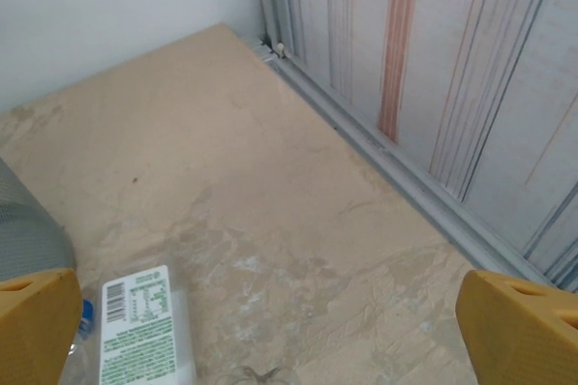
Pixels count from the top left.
Question: How far is the white printed label laterally from where the fingertips are? I need it in cm. Reply in plain English.
Answer: 9.0 centimetres to the left.

Question: From the camera, how far is the white printed label? I need it in cm. Reply in plain English.
Answer: The white printed label sits about 26.1 centimetres away.

Question: How far above or below the gripper's pointing line is the white printed label in the wrist camera image? I need it in cm. Reply in plain English.
Answer: You need 16.4 centimetres down.

